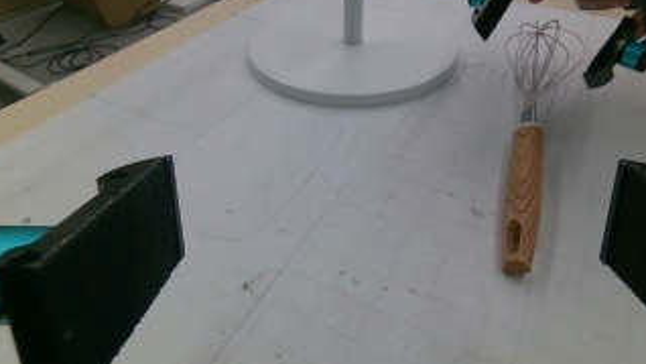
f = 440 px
Operator: Someone directly behind the camera, looking where it looks, wants to face the wooden handle. Should they turn left or right?
Robot: right
Operator: If the camera rolled a half turn around its lens axis, which side of the image would the wooden handle be on, left or right?
Robot: left
Operator: In a top-to-bottom list of what's in the photo, would the whisk be placed after the wooden handle?
Robot: no
Operator: If you cropped rows off the bottom of the photo one at a time, which of the whisk or the wooden handle would disappear first?
Robot: the wooden handle
Operator: If you set aside whichever of the whisk and the wooden handle is farther from the camera, is the wooden handle what remains?
Robot: yes
Operator: Suppose a laser rangefinder on the camera measures both. Which reflection returns later, the wooden handle or the whisk?
Robot: the whisk
